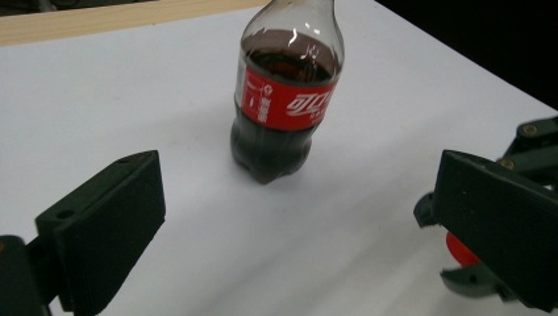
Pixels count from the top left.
The camera is separated from point (103, 224) by 2.6 inches.
The camera is separated from point (62, 108) by 9.4 inches.
The camera is separated from point (224, 287) by 7.0 inches.
